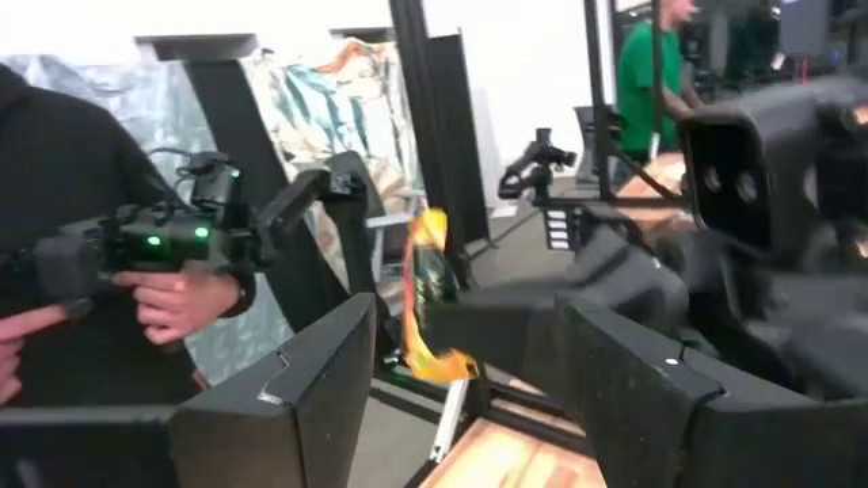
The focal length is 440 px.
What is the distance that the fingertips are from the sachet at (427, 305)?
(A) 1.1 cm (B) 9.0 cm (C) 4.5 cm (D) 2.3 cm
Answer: C
